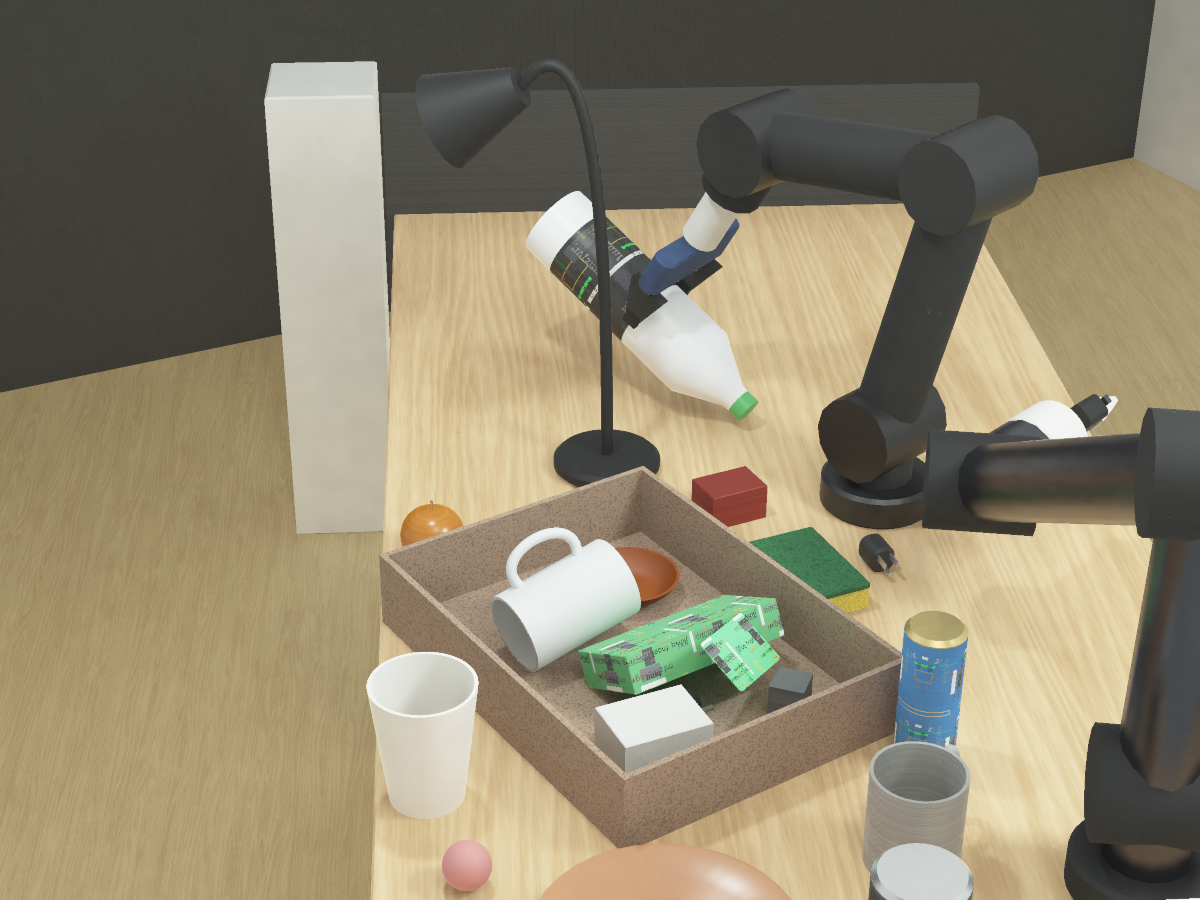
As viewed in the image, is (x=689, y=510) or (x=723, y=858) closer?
(x=723, y=858)

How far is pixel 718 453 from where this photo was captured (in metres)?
2.280

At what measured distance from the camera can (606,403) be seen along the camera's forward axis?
220.7cm

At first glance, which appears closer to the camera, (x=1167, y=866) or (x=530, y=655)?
(x=1167, y=866)

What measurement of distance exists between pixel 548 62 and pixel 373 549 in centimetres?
196.2

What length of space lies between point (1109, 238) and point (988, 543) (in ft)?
10.473

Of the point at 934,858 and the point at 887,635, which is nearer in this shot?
the point at 934,858

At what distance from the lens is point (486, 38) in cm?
455.9

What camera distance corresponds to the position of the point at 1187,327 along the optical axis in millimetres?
4713

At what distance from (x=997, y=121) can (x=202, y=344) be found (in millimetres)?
2892

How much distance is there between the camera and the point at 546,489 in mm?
2211

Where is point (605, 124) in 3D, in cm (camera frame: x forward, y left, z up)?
(279.9, -0.7, 43.2)

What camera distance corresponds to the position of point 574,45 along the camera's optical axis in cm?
466.7

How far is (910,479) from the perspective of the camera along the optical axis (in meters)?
2.164

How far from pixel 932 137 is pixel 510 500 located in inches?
22.86

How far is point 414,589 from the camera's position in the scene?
1.912 m

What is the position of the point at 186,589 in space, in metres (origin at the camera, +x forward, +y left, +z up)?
(3.760, 0.737, -0.249)
